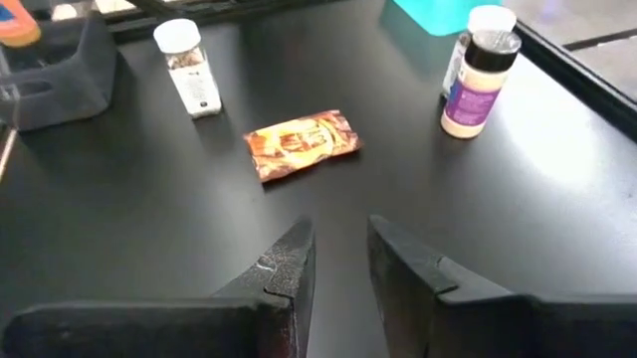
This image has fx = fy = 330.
Input: Give an estimate of the overall length of the packet seen at (291, 144).
[A] 21 cm
[B] 38 cm
[C] 12 cm
Output: [C]
Input: Please report the distance between the lens and the packet seen at (291, 144).
[A] 36 cm
[B] 75 cm
Output: [A]
